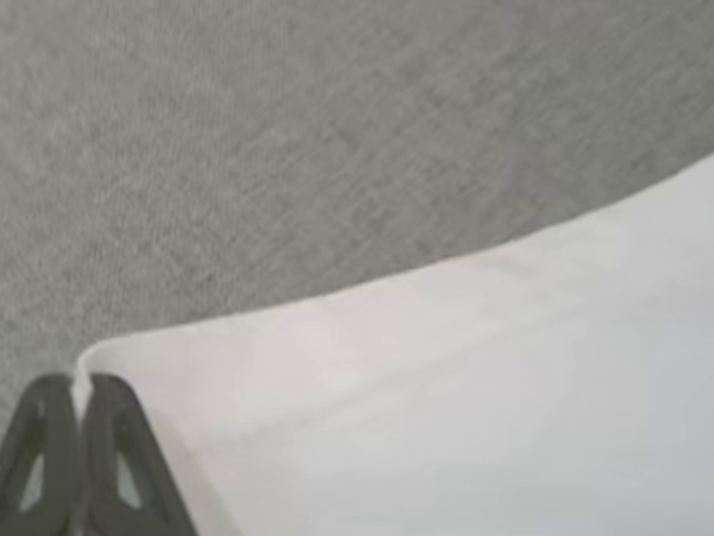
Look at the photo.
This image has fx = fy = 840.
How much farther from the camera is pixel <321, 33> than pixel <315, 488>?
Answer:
0.042 metres
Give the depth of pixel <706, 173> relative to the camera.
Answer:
0.168 metres
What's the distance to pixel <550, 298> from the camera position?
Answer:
0.149 metres
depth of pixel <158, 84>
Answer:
0.153 metres
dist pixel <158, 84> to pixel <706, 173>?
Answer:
0.095 metres
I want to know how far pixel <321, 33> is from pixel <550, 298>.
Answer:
0.063 metres
